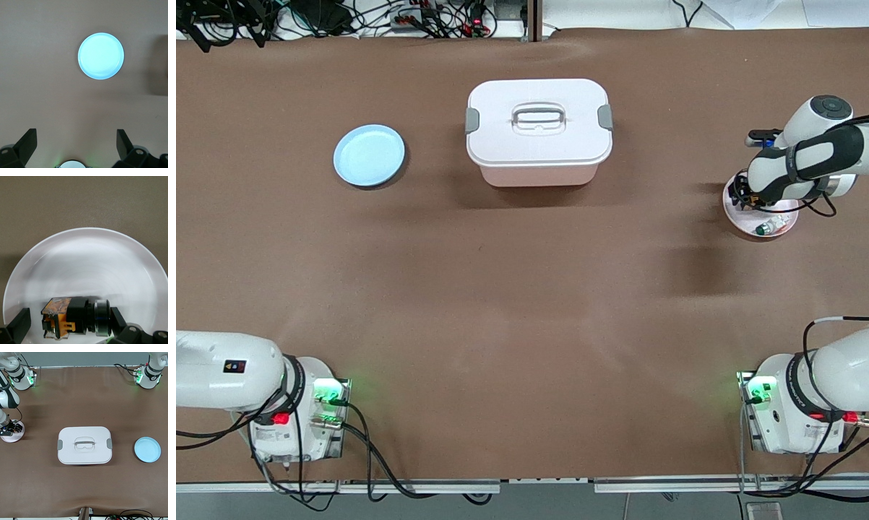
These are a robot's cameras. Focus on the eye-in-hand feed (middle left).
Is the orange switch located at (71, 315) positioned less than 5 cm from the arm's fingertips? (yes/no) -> yes
